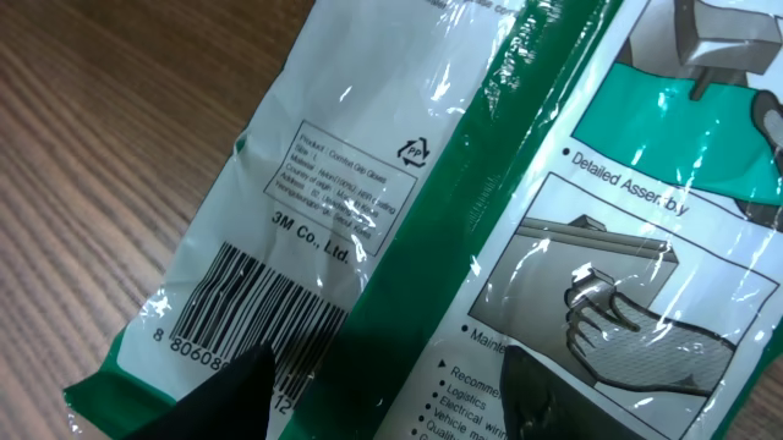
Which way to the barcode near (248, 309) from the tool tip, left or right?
Left, as far as I can tell.
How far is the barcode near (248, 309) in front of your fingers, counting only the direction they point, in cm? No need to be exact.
Around 1cm to go.
